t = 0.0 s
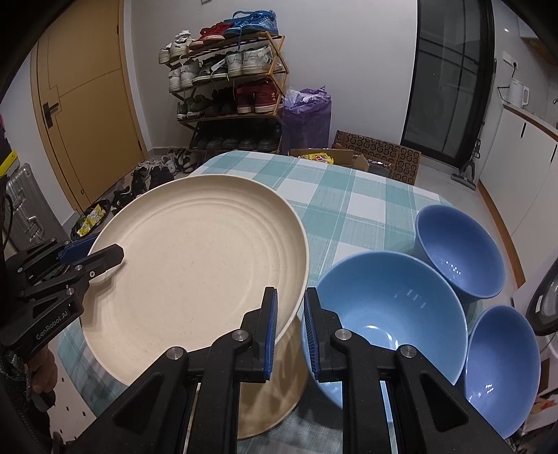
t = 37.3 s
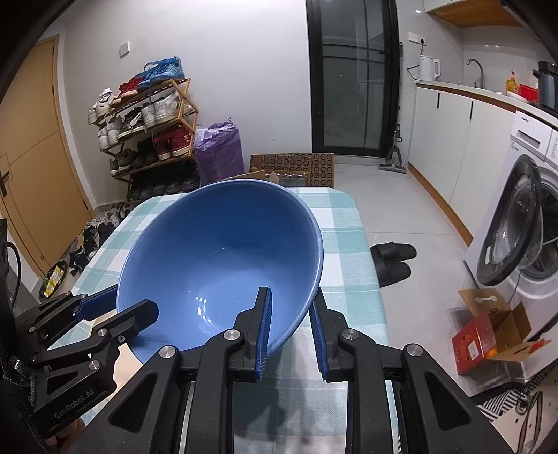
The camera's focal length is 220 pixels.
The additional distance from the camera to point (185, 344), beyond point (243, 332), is 66 mm.
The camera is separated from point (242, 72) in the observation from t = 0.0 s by 737 mm.
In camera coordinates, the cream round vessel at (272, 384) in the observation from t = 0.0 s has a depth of 184 mm.
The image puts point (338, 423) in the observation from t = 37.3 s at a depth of 175 mm.
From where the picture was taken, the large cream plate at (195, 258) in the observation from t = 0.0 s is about 165 mm away.
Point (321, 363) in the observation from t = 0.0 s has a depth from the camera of 66 mm.
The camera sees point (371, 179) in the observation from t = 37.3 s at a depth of 1600 mm.
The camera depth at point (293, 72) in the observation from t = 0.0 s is 886 mm.
